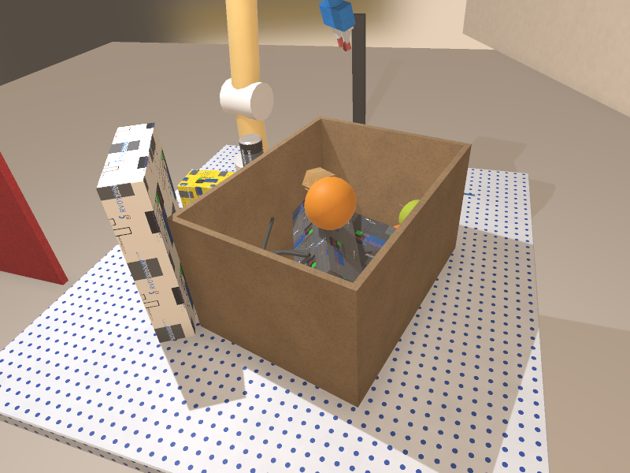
Q: For point (473, 164) and point (150, 188), whose distance to the camera is larger? Return JSON.
A: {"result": "point (473, 164)"}
Q: What distance is the box @ (145, 227) from the camera at, in cm? Roughly is fine. Return JSON.
A: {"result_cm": 60}
Q: Give the range difference of point (560, 251) relative to point (102, 196). Measure in cm. Roughly is fine. Return JSON.
A: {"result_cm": 149}
Q: Depth reading at point (380, 243), in cm? Roughly is fine. Return JSON.
A: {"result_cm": 77}
Q: Determine the distance from point (560, 251) to the box @ (145, 227). Measure in cm. Roughly is fine. Return JSON.
A: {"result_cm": 198}
Q: Estimate the distance that separates point (571, 417) and point (11, 451). Measure in cm. Roughly is fine. Return JSON.
A: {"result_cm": 179}
Q: How far off is point (11, 451) from whoever took this picture, in cm? Roughly is fine. Return JSON.
A: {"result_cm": 144}
